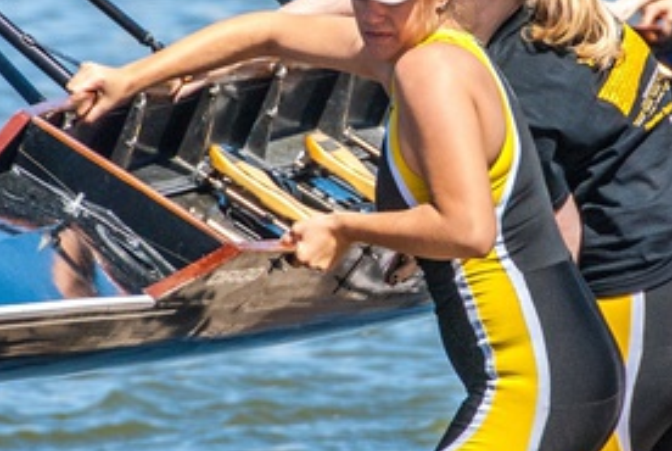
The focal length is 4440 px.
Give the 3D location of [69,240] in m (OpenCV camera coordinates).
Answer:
(-0.65, 0.04, 10.79)

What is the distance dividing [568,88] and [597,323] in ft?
1.66

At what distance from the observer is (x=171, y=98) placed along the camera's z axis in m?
12.2

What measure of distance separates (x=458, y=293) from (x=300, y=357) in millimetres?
12841

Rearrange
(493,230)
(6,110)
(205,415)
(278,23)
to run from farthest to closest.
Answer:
(6,110) → (205,415) → (278,23) → (493,230)

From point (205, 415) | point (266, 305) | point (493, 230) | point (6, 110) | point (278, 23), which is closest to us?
point (493, 230)

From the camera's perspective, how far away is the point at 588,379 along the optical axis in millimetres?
7691

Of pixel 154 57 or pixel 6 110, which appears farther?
pixel 6 110

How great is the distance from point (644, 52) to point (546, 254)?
0.83 metres

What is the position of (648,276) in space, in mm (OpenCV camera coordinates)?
(578, 95, 8201)

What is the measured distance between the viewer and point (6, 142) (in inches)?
444

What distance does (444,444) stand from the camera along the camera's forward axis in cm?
776

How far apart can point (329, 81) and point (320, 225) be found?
5869mm

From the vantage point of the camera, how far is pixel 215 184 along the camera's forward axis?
40.2ft

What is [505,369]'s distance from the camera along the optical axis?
7629 millimetres

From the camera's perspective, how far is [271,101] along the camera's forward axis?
13030 mm

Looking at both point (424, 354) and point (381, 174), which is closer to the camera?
point (381, 174)

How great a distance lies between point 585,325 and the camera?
25.2 feet

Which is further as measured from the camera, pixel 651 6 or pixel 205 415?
pixel 205 415

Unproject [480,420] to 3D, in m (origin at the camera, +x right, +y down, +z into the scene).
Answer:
(0.25, 0.34, 7.67)

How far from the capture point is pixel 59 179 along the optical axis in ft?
36.7

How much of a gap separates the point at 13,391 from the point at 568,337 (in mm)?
11711

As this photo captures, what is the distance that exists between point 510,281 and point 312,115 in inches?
235
